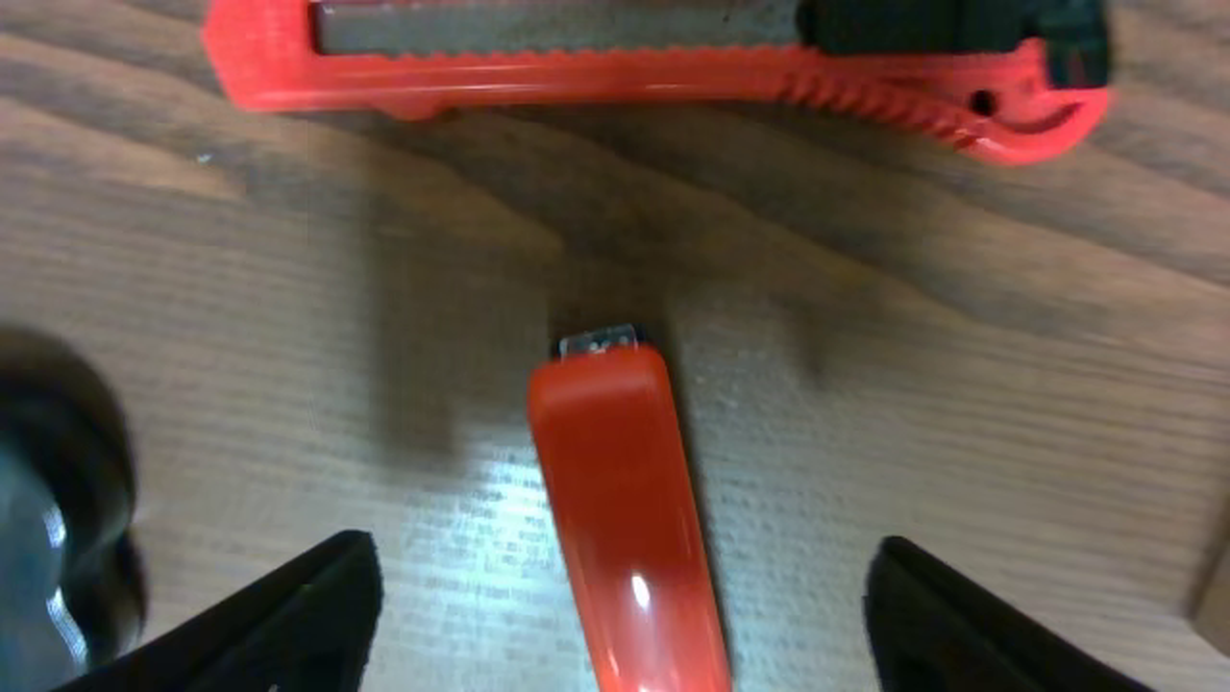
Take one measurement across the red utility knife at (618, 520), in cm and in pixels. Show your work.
Physical span ≈ 1.9 cm
Endpoints: (557, 533), (695, 504)
Span in the image = √((695 - 557)² + (533 - 504)²) = 141 px
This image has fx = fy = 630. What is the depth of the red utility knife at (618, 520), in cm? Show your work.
Distance from the camera = focal length × physical span / span in the image = 630 × 1.9 / 141 = 8.5 cm
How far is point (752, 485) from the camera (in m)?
0.128
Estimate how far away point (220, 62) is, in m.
0.100
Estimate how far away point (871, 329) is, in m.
0.121
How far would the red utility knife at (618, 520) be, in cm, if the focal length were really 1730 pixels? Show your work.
Distance from the camera = focal length × physical span / span in the image = 1730 × 1.9 / 141 = 23.3 cm
